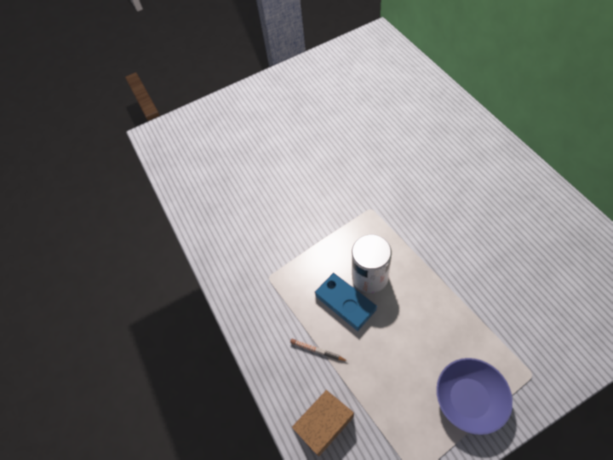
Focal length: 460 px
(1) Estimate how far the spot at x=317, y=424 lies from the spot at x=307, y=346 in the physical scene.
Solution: 14.0 centimetres
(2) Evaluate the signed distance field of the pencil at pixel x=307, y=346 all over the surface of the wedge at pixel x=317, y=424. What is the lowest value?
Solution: 5.5 centimetres
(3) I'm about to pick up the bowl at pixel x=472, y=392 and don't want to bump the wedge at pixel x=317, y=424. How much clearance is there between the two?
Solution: 14.1 centimetres
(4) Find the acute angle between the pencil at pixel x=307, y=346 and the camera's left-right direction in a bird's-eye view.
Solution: 21 deg
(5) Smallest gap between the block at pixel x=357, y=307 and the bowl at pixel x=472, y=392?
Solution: 16.0 centimetres
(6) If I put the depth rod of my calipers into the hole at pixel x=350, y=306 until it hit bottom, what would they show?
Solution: 0.4 centimetres
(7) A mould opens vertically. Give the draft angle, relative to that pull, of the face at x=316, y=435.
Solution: 54 deg
